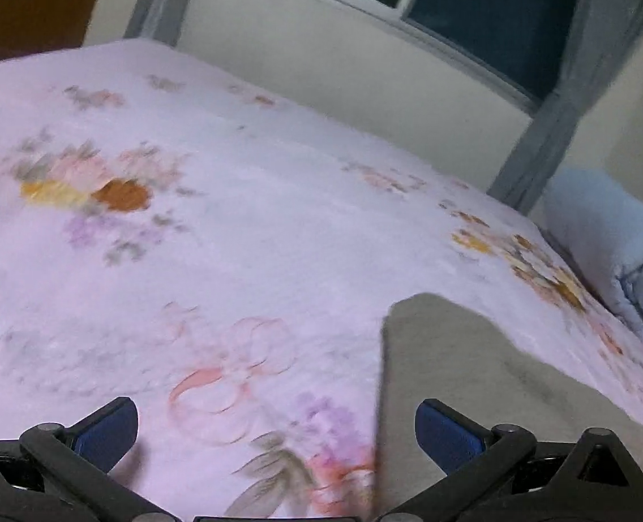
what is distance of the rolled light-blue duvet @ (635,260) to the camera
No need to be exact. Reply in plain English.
I'd say 0.9 metres.
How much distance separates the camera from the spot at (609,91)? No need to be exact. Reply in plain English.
About 1.7 metres.
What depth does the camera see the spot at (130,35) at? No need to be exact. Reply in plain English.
Its depth is about 1.5 metres.
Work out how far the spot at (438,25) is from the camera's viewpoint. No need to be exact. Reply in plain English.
Estimated at 1.6 metres.
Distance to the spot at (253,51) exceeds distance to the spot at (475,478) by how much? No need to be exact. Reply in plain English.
1.6 metres farther.
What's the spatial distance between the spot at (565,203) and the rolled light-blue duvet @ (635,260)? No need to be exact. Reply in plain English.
I get 0.3 metres.
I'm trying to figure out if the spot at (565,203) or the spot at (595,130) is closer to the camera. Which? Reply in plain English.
Going with the spot at (565,203).
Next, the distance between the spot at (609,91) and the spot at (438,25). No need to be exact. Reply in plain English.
Straight line: 1.0 metres.
